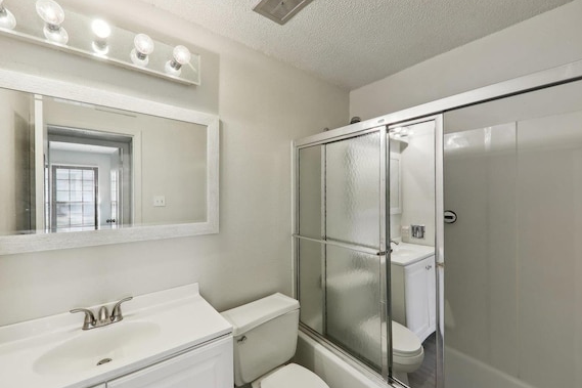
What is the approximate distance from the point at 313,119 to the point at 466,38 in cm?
107

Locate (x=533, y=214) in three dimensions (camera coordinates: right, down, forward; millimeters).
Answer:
(1470, 123, 1563)

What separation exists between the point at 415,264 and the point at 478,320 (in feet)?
2.89

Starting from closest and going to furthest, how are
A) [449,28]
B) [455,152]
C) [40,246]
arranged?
[40,246], [449,28], [455,152]

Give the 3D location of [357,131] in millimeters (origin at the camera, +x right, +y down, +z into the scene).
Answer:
(396, -377, 1477)

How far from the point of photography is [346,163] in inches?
63.9

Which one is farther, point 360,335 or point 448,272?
point 448,272

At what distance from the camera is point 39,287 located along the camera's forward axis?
3.17 ft

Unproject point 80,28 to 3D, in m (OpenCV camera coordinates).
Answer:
(-0.96, -0.75, 1.03)

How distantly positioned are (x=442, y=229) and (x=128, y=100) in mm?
1623

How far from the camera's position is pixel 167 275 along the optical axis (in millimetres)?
1282

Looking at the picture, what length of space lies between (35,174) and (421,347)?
202 centimetres

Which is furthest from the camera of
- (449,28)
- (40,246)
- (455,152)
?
(455,152)

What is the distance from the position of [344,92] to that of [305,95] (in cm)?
52

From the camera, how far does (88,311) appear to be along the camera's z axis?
1016 mm

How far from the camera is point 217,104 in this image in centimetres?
147

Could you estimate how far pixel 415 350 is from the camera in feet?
4.56

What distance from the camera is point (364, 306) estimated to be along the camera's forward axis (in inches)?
59.7

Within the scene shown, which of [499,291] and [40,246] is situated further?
[499,291]

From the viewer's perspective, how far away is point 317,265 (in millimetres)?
1829

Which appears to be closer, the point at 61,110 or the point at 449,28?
the point at 61,110

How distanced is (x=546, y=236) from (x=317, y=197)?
136 cm

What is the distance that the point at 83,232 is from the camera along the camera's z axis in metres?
1.04
